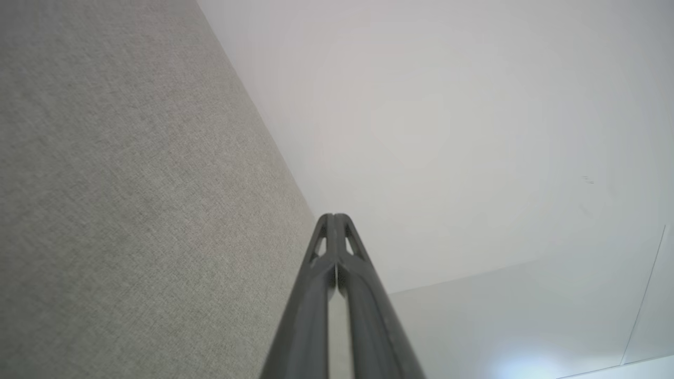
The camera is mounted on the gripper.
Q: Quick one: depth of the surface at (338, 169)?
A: 66.9 centimeters
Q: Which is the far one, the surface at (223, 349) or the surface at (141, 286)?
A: the surface at (223, 349)
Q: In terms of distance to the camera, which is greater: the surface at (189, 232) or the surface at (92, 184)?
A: the surface at (189, 232)
